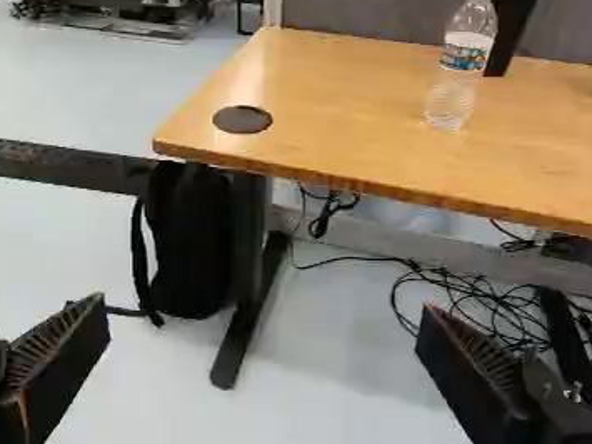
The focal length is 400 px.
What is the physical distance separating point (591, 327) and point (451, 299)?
37.9 cm

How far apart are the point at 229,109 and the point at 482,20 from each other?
382mm

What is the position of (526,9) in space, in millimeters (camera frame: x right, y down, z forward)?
(413, -386, 747)

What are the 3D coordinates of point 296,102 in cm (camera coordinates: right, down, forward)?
(-0.3, -21.4, 70.8)

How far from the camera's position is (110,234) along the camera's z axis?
4.430 feet

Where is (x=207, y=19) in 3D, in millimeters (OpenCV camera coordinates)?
(-764, -1737, 3315)

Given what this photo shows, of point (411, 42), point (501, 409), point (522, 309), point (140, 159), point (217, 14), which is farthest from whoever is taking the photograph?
point (217, 14)

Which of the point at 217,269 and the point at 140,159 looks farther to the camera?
the point at 140,159

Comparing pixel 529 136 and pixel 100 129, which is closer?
pixel 529 136

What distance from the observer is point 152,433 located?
89.1cm

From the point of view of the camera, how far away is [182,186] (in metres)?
0.933

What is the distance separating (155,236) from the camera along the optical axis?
101.0 centimetres

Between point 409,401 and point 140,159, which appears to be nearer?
point 409,401

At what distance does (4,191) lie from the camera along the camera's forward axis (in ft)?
4.843

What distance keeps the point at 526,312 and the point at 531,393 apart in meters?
1.347

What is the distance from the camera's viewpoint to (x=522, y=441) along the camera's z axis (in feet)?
0.388

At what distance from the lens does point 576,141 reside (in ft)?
2.149

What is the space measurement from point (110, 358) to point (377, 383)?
70.2cm

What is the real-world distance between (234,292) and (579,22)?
1.065 m

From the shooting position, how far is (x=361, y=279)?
1.311 metres

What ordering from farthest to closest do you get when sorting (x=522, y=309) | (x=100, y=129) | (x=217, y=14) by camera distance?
(x=217, y=14), (x=100, y=129), (x=522, y=309)

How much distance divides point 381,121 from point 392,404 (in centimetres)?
70.9

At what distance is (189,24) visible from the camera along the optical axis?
2954 mm
